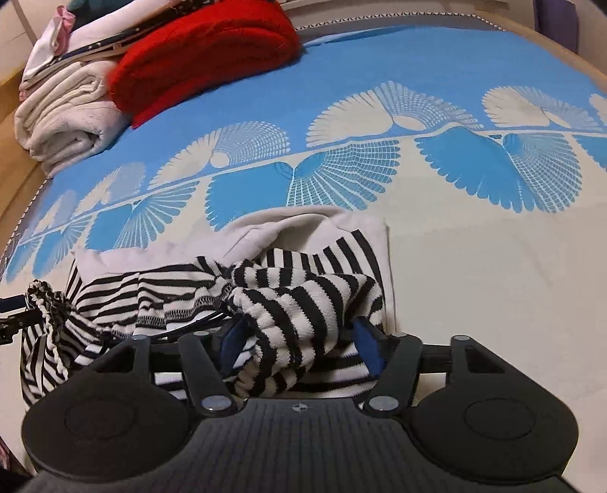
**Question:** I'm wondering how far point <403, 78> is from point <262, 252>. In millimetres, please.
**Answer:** I'd say 451 millimetres.

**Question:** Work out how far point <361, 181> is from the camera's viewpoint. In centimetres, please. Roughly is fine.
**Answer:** It's roughly 31 centimetres from the lens.

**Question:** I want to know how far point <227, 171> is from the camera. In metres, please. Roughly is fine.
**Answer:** Roughly 0.41 metres from the viewpoint.

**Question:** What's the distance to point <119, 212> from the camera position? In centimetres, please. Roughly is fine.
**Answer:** I'd estimate 45 centimetres.

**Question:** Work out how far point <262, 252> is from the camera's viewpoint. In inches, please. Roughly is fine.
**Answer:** The depth is 10 inches.

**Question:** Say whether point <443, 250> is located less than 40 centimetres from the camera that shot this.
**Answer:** Yep

